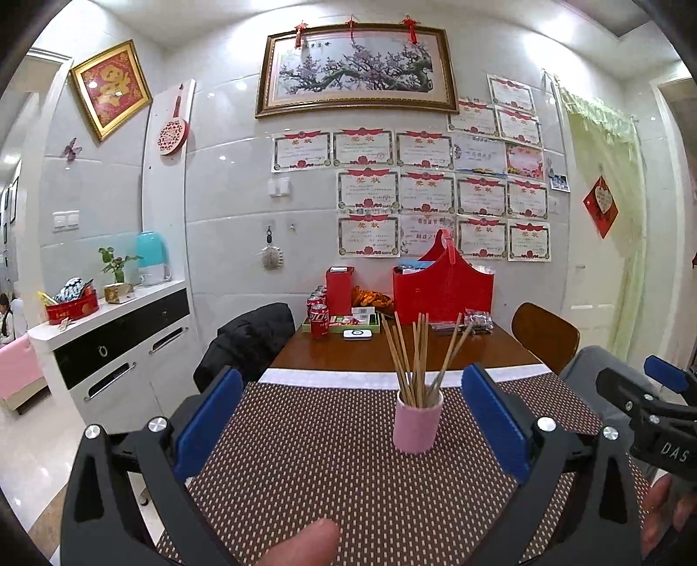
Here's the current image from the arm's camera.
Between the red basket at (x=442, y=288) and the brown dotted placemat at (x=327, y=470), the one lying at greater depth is the red basket.
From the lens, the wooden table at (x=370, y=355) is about 80.6 centimetres away.
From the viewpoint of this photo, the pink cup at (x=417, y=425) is 39.5 centimetres away.
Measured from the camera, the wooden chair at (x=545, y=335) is 85.3 centimetres away.
